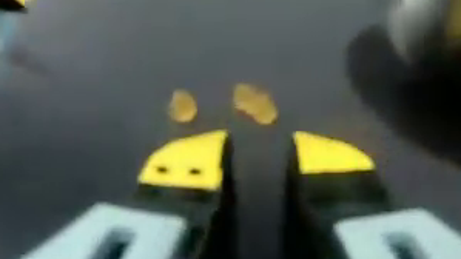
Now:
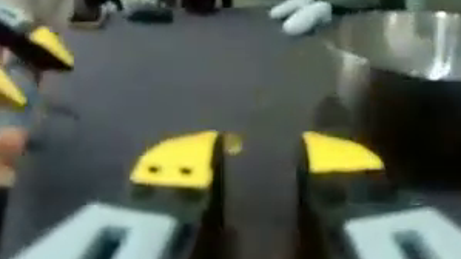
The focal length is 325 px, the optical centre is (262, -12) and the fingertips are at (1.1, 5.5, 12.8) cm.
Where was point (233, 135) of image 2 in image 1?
[253, 83]
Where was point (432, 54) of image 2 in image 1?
out of view
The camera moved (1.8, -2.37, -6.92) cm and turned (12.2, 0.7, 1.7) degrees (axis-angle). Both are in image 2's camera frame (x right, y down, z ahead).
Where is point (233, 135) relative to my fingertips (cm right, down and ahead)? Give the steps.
Match in image 1: (253, 83)
Lens distortion: too large to triangulate
Estimated depth ~ 24.7 cm
Right of the camera ~ -2.4 cm
Down from the camera ~ 12.1 cm
From the fingertips = (right, down, depth) - fingertips = (-2.4, 12.1, 24.7) - (1.1, 5.5, 12.8) = (-3.5, 6.6, 11.9) cm
Between the fingers? no
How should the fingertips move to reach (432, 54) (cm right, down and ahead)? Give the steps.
Match in image 1: out of view, so can't triangulate
Estimated depth ~ 28.2 cm
Right of the camera ~ 16.6 cm
Down from the camera ~ 6.5 cm
From the fingertips = (right, down, depth) - fingertips = (16.6, 6.5, 28.2) - (1.1, 5.5, 12.8) = (15.5, 1.0, 15.4) cm
Between the fingers? no
